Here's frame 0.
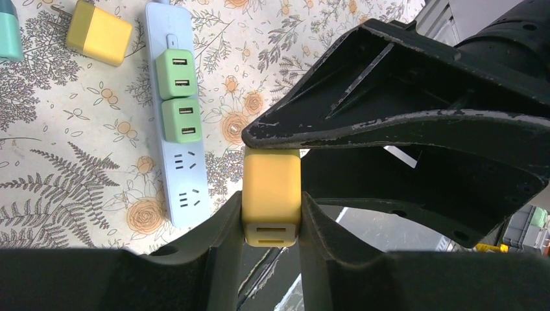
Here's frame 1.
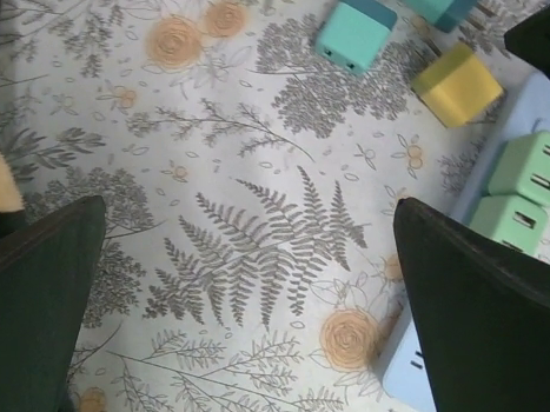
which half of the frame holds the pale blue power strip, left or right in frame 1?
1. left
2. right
2
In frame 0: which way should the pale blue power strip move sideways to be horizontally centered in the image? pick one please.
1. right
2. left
1
